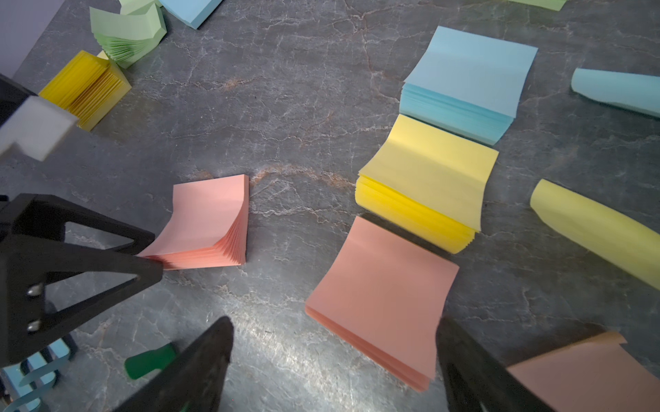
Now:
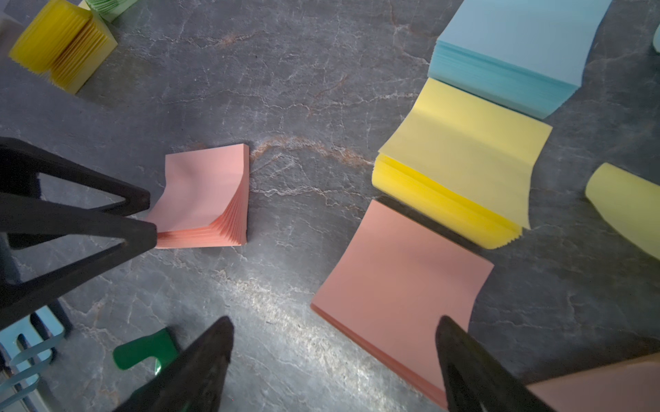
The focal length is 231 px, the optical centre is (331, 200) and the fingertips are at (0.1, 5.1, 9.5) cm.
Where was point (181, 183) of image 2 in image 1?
[187, 210]
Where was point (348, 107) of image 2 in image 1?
[334, 139]
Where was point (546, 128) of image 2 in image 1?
[493, 152]
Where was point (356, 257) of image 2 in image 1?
[345, 267]
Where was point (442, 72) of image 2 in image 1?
[411, 109]
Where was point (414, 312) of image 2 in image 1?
[394, 311]
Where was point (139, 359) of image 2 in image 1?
[143, 373]
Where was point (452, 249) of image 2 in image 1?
[426, 255]
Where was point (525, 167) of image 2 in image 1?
[479, 184]
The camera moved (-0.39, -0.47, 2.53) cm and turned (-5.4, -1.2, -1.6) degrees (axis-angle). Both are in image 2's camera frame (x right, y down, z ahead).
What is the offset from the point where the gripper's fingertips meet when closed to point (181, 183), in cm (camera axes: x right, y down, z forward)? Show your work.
Match in image 1: (187, 210)
Lens distortion: small, but non-square pixels can throw off triangulation
Estimated depth ≈ 19.9 cm
Right of the camera ≈ -12.9 cm
Down from the camera ≈ -1.3 cm
Offset = (right, down, depth) − fingertips = (-12.9, -1.3, 19.9) − (0.1, 5.1, 9.5) = (-13.0, -6.4, 10.4) cm
If I closed now, would that point be between the fingertips? no
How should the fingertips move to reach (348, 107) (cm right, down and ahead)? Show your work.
Match in image 1: (334, 139)
Lens distortion: small
Without the rotation = (334, 139) rotated by (5.4, 1.2, 1.6) degrees = (341, 115)
Parallax in y = 115 − 107 = 8 px, too small to triangulate
Estimated depth ≈ 17.7 cm
Right of the camera ≈ 1.3 cm
Down from the camera ≈ -6.6 cm
Offset = (right, down, depth) − fingertips = (1.3, -6.6, 17.7) − (0.1, 5.1, 9.5) = (1.2, -11.7, 8.2) cm
If I closed now, would that point be between the fingertips? no
